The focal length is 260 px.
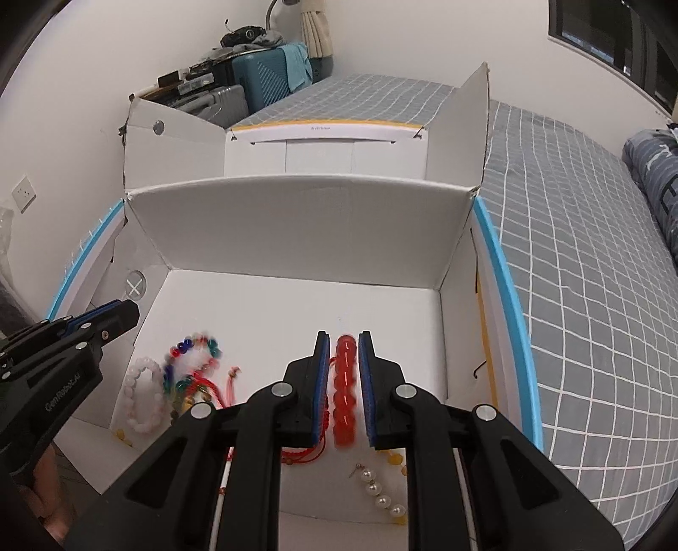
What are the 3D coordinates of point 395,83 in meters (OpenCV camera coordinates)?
(0.201, -0.781, 0.837)

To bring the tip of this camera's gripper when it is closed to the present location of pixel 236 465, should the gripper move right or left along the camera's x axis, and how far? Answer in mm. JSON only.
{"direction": "left", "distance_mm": 27}

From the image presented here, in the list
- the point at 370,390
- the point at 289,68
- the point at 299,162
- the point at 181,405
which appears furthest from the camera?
the point at 289,68

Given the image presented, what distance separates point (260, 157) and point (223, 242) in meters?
0.23

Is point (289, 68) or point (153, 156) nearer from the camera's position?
point (153, 156)

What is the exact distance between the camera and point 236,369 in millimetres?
204

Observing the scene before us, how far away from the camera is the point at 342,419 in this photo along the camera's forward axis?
0.569 ft

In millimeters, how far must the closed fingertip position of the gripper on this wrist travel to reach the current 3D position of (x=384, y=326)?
107

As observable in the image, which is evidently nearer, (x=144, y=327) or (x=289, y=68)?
(x=144, y=327)

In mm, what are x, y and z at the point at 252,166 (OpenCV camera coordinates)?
(-157, -182, 390)

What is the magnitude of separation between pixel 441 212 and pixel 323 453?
20.3 centimetres

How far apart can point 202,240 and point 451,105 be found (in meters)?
0.31

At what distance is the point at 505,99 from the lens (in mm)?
731

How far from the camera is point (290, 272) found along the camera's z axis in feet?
0.85

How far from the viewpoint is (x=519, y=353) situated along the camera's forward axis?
96 mm

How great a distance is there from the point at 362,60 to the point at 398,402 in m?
1.32

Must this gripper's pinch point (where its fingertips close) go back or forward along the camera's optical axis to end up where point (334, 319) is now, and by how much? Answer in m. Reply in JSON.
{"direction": "forward", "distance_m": 0.107}

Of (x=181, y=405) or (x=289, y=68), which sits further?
(x=289, y=68)

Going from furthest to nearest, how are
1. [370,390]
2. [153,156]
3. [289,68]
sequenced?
[289,68]
[153,156]
[370,390]

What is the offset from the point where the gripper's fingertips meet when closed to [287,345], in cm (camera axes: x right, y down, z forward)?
(-5.3, 2.5, 9.0)

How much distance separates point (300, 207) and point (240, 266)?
0.11 m

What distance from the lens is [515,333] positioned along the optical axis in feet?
0.34

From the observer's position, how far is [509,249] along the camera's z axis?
11.60 inches

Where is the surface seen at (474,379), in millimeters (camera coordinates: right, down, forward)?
(81, 66, 142)

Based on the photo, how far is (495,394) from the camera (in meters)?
0.11

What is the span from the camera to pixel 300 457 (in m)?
0.16

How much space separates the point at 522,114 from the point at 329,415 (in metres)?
1.12
